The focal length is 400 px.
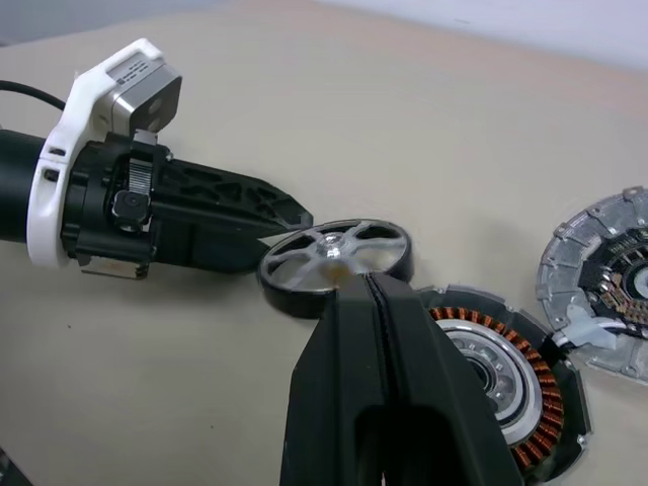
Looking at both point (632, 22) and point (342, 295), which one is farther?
point (632, 22)

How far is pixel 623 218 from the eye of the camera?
173 mm

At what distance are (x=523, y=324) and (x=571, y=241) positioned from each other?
0.045 metres

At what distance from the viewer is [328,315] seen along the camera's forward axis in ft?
0.253

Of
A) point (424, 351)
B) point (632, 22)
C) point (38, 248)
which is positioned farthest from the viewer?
point (632, 22)

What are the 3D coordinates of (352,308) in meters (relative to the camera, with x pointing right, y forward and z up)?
(0.006, 0.075, -0.012)

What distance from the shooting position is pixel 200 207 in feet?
0.551

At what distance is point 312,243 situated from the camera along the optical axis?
195 millimetres

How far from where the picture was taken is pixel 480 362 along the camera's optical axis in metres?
0.167

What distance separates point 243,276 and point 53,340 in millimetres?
100

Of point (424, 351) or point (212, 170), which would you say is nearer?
point (424, 351)

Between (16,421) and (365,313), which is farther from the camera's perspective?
(16,421)

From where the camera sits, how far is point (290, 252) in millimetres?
192

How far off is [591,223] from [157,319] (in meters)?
0.216

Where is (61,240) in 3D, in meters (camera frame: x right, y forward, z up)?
(-0.104, 0.158, 0.001)

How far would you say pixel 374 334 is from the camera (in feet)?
0.225

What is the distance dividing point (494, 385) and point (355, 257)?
7.8 cm

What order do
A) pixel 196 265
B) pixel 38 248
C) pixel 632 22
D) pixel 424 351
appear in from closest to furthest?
pixel 424 351 → pixel 38 248 → pixel 196 265 → pixel 632 22

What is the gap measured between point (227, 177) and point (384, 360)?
0.132 meters

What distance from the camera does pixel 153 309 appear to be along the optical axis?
211 millimetres

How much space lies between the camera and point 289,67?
47.1 centimetres

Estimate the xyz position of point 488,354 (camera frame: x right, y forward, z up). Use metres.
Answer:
(0.072, 0.169, -0.048)

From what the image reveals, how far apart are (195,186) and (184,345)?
0.082 meters
